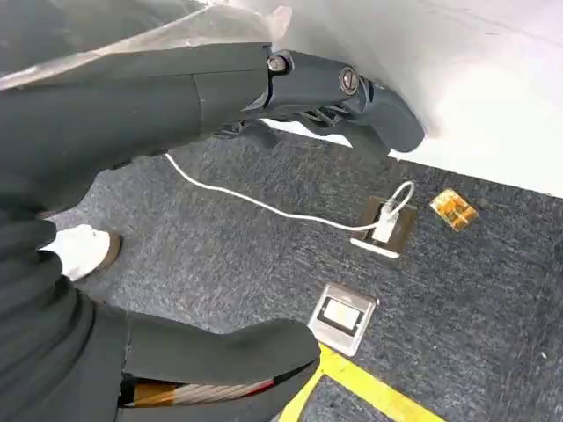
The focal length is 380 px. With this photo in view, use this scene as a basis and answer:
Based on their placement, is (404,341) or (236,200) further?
(236,200)

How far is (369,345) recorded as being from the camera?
22.50 inches

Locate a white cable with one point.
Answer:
(265, 206)

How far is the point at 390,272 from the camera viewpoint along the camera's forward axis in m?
0.600

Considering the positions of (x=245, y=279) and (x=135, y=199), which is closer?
(x=245, y=279)

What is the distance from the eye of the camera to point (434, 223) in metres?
0.595

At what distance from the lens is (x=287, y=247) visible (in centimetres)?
72.4

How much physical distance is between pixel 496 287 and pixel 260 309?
1.303 ft

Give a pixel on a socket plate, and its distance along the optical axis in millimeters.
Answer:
[384, 230], 631 millimeters

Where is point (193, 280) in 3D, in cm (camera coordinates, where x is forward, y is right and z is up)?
(81.3, -18.1, -14.5)

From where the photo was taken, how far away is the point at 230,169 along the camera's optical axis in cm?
90.2

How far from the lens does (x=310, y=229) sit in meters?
0.713

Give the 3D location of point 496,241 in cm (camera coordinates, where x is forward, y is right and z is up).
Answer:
(53.3, 32.1, -4.5)

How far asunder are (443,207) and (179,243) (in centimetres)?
57.5

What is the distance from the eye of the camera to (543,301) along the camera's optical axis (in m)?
0.473

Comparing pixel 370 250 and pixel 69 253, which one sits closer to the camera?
pixel 370 250

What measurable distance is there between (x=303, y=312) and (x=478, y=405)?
0.298 metres

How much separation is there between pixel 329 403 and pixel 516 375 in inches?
10.55

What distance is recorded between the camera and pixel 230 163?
0.911 m
